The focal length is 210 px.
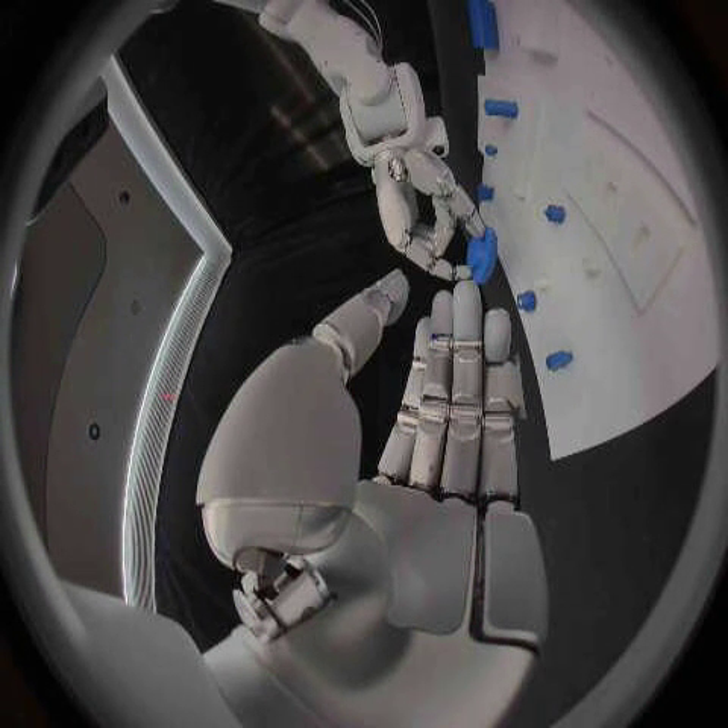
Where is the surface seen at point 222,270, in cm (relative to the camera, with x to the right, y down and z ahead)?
(-128.9, -66.9, 148.0)

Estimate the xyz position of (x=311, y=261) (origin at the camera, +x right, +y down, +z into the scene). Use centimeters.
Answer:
(-32.7, -48.1, 111.2)

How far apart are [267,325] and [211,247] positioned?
1.048m

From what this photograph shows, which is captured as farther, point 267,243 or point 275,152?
point 267,243

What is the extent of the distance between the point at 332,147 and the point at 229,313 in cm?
112.9

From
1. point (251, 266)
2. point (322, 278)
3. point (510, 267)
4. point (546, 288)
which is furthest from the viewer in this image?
point (251, 266)

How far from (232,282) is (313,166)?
0.929m

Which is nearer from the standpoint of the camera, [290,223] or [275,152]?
[275,152]

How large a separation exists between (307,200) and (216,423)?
1.336m

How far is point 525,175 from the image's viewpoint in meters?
0.161

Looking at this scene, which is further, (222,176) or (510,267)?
(222,176)

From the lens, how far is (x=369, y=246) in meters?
1.010

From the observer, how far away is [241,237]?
1505mm

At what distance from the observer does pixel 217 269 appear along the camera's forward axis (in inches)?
56.99

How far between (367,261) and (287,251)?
64.2 cm

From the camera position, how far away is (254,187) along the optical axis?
1199mm

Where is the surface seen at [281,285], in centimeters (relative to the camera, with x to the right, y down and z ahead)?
(-51.4, -37.6, 112.4)

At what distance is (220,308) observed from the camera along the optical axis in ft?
4.287

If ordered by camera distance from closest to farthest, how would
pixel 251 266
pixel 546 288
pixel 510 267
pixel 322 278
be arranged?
pixel 546 288, pixel 510 267, pixel 322 278, pixel 251 266

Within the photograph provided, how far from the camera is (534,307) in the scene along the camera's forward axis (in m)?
0.207

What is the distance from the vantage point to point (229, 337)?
113.2cm

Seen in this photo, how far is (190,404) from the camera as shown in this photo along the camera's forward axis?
104.1 centimetres

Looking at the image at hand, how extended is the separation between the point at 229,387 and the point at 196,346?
633 millimetres
